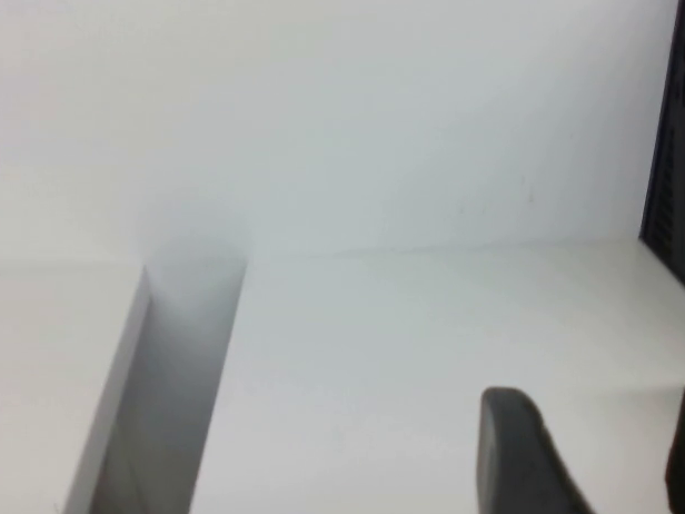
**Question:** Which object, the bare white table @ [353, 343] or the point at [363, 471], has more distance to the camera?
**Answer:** bare white table @ [353, 343]

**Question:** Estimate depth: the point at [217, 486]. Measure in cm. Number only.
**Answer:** 38.6

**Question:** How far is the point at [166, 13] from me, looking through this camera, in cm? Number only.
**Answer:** 51.9

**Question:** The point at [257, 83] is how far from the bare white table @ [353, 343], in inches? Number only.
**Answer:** 8.8

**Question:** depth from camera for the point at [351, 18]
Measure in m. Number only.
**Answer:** 0.527

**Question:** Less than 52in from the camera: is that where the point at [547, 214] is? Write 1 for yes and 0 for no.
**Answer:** 1

